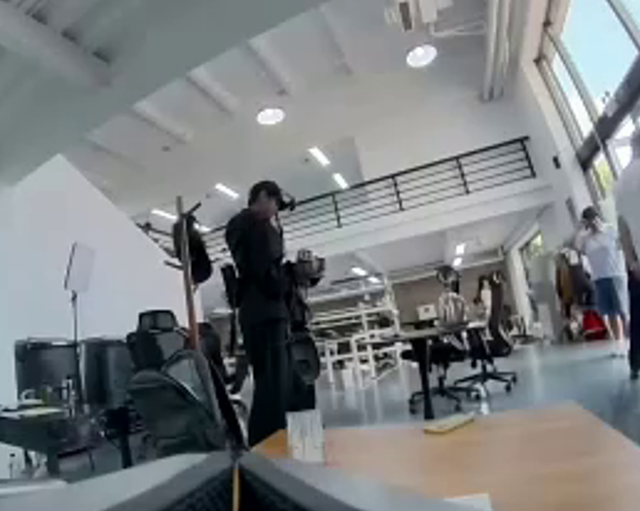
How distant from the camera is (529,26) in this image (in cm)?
466.8

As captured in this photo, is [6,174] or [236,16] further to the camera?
[6,174]

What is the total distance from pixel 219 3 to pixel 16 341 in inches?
120.66

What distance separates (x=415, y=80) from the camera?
649.3cm

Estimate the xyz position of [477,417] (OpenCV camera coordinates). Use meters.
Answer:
(0.510, 0.499, 1.123)

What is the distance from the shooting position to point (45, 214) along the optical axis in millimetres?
3118

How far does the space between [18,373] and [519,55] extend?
7.517 metres

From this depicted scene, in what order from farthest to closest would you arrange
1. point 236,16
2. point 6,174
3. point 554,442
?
point 6,174
point 236,16
point 554,442

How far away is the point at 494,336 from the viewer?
345.0cm

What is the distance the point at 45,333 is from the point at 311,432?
10.394 feet

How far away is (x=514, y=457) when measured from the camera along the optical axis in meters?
0.751

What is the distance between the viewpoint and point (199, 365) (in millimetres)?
1205

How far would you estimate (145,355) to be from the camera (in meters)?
2.621

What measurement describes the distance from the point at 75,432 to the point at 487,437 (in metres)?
1.651

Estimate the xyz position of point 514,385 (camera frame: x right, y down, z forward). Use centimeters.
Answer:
(186.8, 118.8, 337.1)

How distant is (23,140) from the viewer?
2.211 meters

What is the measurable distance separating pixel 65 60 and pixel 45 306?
7.769 ft

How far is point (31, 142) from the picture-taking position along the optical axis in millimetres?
2214

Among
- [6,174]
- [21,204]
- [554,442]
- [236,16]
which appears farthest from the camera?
[21,204]

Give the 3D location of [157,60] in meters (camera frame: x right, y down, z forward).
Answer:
(-0.886, -1.140, 1.884)

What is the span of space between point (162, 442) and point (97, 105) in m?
2.060
